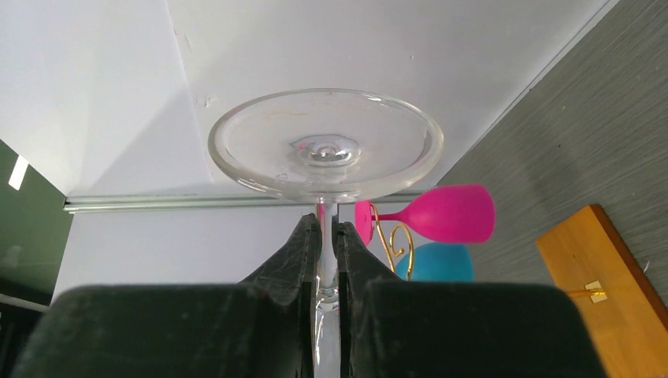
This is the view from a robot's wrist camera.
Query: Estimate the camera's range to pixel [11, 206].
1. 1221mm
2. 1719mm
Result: 2
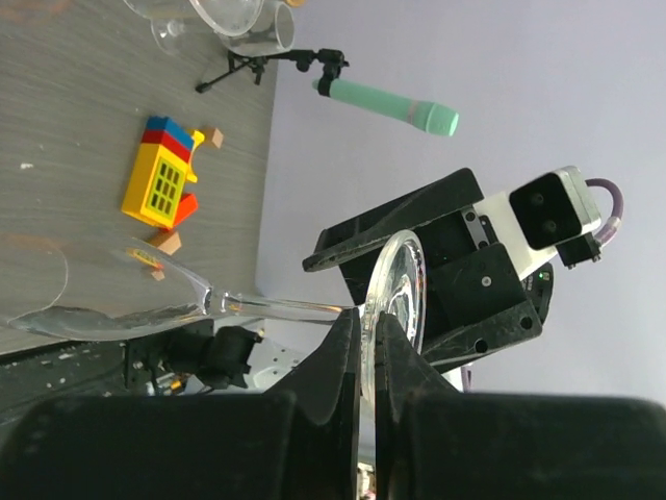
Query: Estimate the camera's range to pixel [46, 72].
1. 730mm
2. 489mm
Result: 2
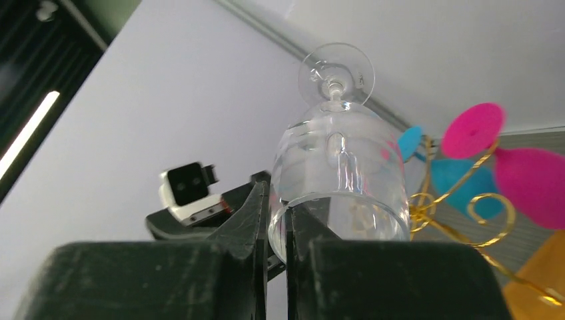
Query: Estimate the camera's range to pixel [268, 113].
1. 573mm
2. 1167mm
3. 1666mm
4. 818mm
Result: 4
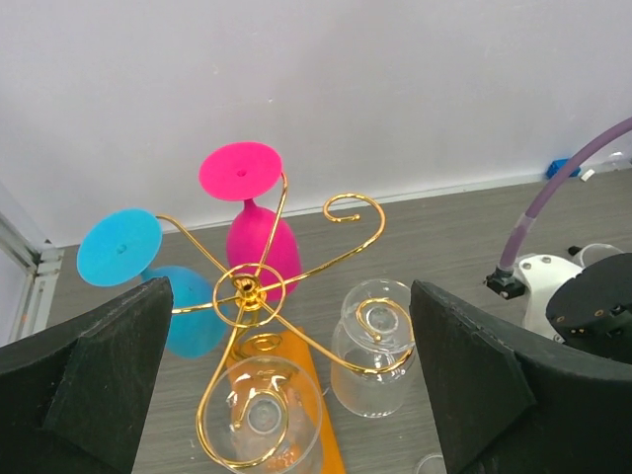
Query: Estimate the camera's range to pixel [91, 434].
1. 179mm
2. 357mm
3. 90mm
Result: 3
